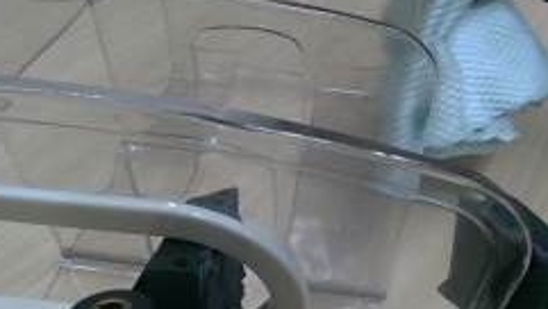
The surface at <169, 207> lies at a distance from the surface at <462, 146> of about 15.3 cm.
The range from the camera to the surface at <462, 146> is 20.0 cm.
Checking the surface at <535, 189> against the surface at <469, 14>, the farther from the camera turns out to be the surface at <535, 189>.
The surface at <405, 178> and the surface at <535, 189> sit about 23.1 cm from each other.
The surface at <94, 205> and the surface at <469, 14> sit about 17.4 cm from each other.
